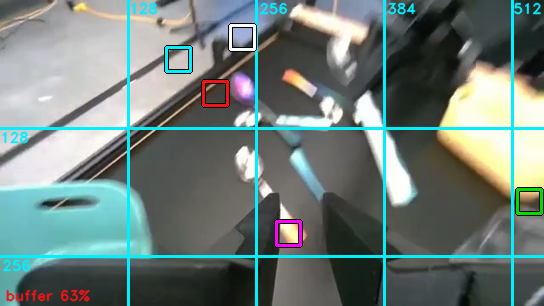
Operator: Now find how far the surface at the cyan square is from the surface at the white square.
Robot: 54.7 centimeters.
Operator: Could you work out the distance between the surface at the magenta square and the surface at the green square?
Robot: 39.0 centimeters.
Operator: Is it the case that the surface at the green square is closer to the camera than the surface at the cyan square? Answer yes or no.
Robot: Yes.
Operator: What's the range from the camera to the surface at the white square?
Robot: 218.1 centimeters.
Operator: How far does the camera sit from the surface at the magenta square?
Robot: 38.0 centimeters.
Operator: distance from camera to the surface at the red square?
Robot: 55.7 centimeters.
